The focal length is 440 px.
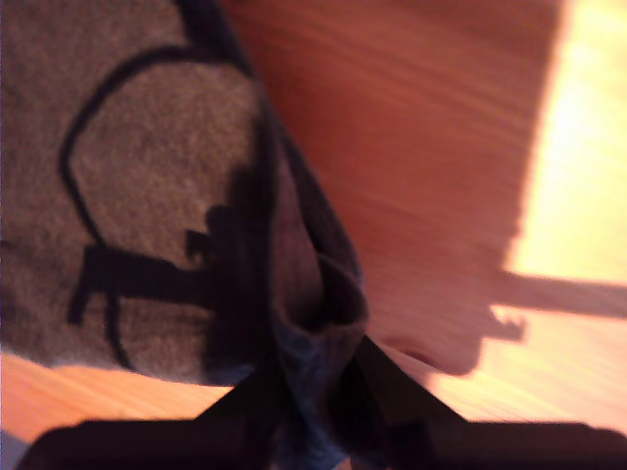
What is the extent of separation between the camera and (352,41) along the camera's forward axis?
0.393 ft

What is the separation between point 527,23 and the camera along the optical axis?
0.109 meters

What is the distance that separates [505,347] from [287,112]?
0.100 meters

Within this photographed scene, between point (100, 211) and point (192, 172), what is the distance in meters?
0.039

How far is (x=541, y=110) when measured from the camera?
0.378ft

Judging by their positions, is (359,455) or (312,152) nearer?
(359,455)

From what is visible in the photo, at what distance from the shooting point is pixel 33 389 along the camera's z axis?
206 mm

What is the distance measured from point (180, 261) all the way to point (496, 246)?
0.102 meters

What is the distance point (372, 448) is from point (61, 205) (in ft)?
0.436

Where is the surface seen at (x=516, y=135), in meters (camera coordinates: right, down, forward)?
(0.052, -0.026, 0.119)

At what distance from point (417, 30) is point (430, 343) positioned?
9.5 cm

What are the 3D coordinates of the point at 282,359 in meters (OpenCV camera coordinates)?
(-0.008, 0.028, 0.100)

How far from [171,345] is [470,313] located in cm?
10.4

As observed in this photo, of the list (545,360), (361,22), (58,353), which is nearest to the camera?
(361,22)

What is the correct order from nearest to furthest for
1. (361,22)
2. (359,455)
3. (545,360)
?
1. (359,455)
2. (361,22)
3. (545,360)

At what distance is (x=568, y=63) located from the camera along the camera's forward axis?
0.361 ft

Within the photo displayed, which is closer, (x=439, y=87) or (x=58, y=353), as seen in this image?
(x=439, y=87)

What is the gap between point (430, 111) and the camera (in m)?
0.121

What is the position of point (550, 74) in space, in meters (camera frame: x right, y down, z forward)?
(0.058, -0.040, 0.112)

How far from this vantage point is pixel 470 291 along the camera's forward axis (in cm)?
13.8

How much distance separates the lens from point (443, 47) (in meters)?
0.115

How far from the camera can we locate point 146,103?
0.134 m

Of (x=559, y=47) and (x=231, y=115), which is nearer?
(x=559, y=47)
